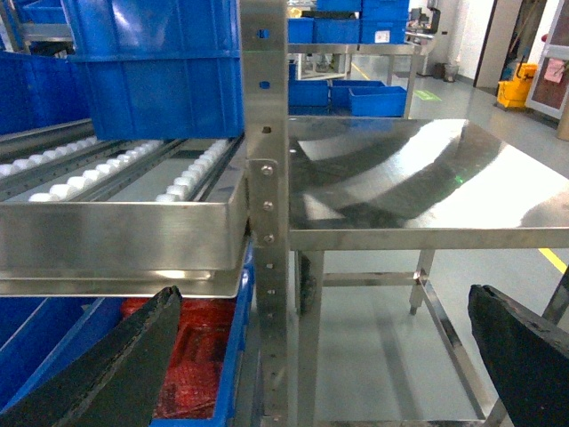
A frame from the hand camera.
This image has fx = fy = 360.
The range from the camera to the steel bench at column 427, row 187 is 0.662 m.
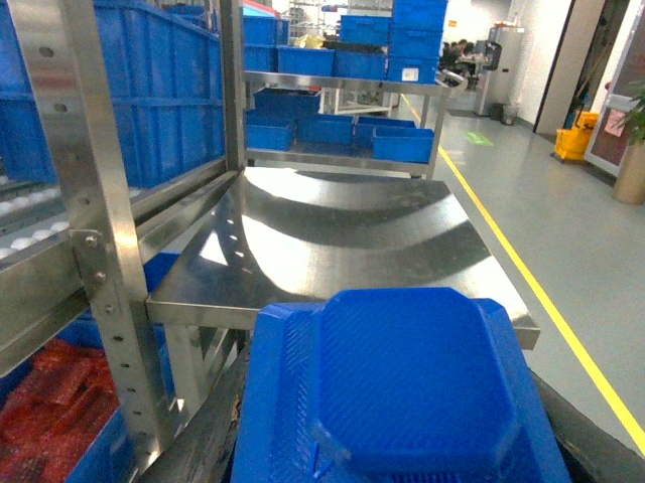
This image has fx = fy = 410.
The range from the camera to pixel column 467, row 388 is 0.064 m.
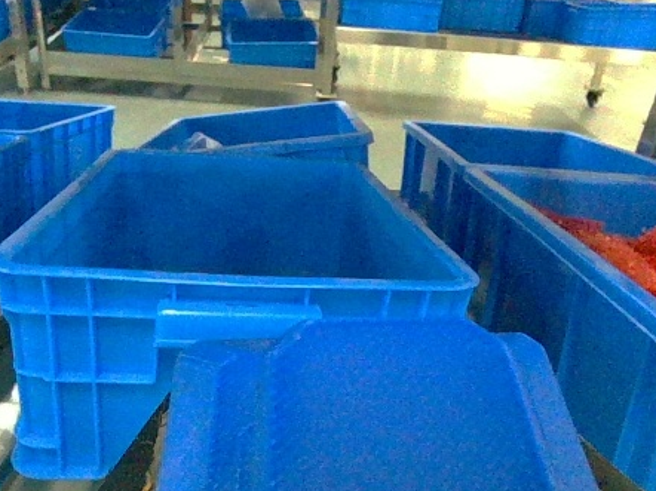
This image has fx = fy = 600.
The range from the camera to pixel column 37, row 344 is 0.364 m.
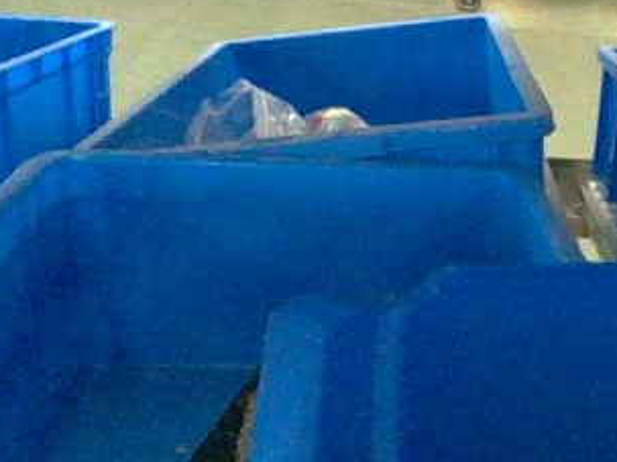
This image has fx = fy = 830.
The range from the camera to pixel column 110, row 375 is 0.588 m.
